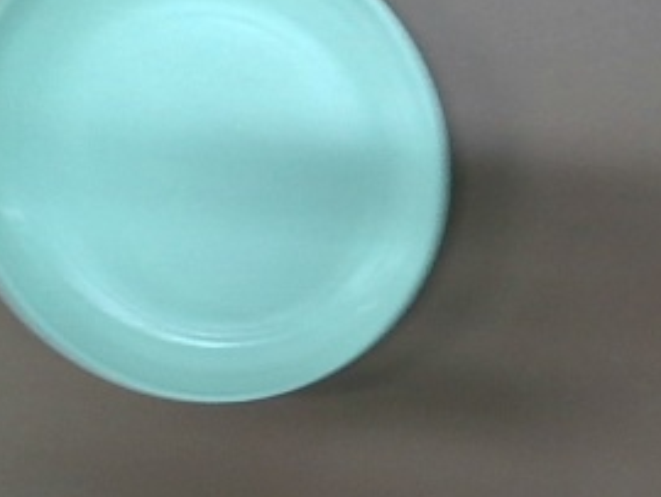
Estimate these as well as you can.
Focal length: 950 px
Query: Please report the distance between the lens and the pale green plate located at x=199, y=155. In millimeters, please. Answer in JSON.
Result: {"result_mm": 408}
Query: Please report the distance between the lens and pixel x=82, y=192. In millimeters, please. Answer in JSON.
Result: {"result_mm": 416}
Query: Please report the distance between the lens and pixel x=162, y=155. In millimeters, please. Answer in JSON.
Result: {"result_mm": 410}
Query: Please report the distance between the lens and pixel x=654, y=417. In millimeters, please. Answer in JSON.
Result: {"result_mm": 417}
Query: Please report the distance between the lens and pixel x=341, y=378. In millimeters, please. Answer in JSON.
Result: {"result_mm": 431}
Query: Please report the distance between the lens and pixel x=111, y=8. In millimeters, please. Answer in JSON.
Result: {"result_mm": 394}
